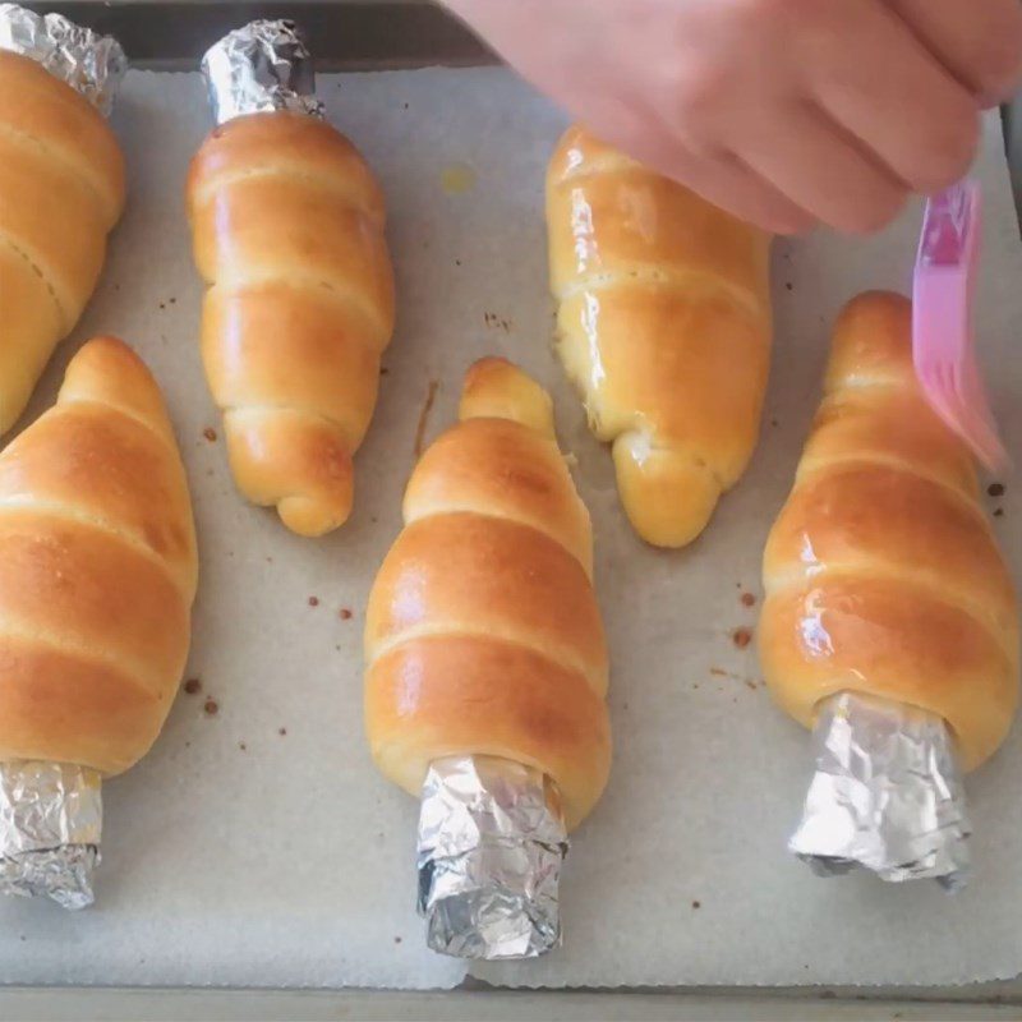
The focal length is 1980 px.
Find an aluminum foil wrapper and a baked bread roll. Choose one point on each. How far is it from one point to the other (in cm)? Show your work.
Aluminum foil wrapper: at (489, 859), depth ≈ 51.7 cm
Baked bread roll: at (492, 604), depth ≈ 54.0 cm
Gap across the image ≈ 6.5 cm
Depth gap = 54.0 - 51.7 = 2.3 cm
Straight-line distance = √(gap across the image² + depth gap²) = √(6.5² + 2.3²) = 6.9 cm
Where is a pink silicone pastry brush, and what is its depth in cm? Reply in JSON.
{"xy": [953, 318], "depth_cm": 55.2}
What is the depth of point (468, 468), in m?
0.57
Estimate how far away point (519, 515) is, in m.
0.56
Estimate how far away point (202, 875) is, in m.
0.54
